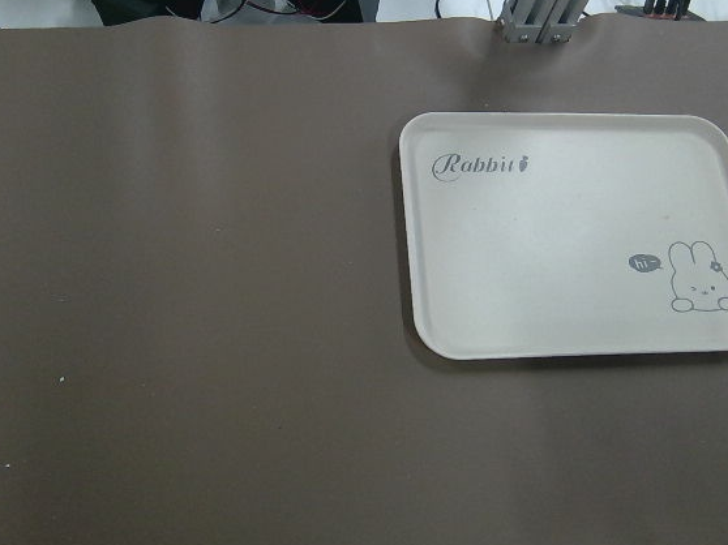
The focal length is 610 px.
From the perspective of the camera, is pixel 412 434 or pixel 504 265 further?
pixel 504 265

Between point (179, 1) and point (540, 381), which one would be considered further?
point (179, 1)

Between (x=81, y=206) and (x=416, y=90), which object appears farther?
(x=416, y=90)

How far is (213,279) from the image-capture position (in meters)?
0.472

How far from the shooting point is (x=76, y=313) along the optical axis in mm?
453

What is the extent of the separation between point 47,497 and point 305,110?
360 millimetres

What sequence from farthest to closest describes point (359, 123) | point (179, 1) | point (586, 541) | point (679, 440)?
point (179, 1), point (359, 123), point (679, 440), point (586, 541)

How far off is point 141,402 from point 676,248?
44.8 cm

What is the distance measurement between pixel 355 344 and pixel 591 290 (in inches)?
7.86

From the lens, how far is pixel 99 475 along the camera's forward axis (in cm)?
41.5

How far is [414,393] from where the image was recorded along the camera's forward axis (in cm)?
45.5

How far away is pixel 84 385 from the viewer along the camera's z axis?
17.13 inches

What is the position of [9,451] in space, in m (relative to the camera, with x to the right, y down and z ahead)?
(-0.242, 0.123, 0.415)

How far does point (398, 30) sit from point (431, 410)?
14.09 inches

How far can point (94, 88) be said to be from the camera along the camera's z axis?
0.525m

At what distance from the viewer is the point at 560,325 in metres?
0.483

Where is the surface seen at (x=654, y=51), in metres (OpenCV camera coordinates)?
(0.288, -0.219, 0.598)

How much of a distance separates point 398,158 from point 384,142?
2.0 centimetres

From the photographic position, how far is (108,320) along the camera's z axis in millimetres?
454

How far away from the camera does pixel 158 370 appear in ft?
1.456

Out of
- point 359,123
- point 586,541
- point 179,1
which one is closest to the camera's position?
point 586,541

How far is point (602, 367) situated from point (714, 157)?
240 mm

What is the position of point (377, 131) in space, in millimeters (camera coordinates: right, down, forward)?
(12, -125, 536)
